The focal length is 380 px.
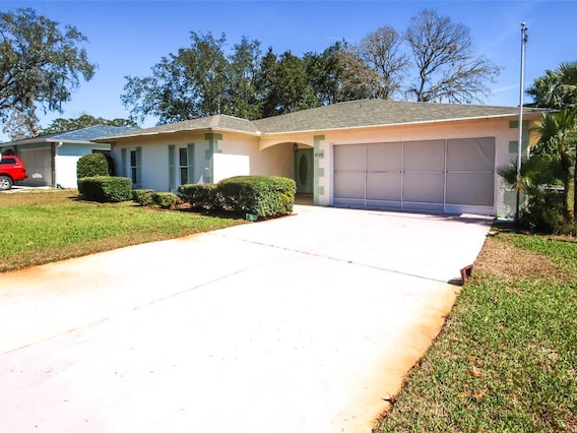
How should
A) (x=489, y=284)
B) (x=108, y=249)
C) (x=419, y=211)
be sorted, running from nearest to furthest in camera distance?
(x=489, y=284)
(x=108, y=249)
(x=419, y=211)

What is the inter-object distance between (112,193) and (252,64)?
2721 cm

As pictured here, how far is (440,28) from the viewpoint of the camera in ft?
100

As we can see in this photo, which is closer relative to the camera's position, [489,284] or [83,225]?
[489,284]

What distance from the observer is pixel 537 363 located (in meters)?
2.88

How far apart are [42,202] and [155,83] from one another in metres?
26.6

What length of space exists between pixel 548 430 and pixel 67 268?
5984mm

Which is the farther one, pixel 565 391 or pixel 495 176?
pixel 495 176

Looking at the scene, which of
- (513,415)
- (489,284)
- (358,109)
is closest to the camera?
(513,415)

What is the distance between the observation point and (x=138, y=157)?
18.0m

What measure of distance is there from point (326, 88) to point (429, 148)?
85.0 ft

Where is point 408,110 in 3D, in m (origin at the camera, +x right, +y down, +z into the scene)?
(4.34, -3.83, 13.43)

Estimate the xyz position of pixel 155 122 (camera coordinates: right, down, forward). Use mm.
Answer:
(-13588, -9661, 38941)

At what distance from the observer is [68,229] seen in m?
8.90

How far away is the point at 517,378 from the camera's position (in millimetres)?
2684

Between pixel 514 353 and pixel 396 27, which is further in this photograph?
pixel 396 27

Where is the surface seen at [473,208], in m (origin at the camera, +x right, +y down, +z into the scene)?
(5.71, -0.24, 11.42)

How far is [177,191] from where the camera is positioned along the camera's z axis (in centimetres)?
1587

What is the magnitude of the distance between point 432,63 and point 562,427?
113 feet

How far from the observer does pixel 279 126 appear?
51.6 ft

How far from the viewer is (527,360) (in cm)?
293

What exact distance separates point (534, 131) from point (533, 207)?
2.82 metres

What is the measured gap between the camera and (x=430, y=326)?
363 centimetres
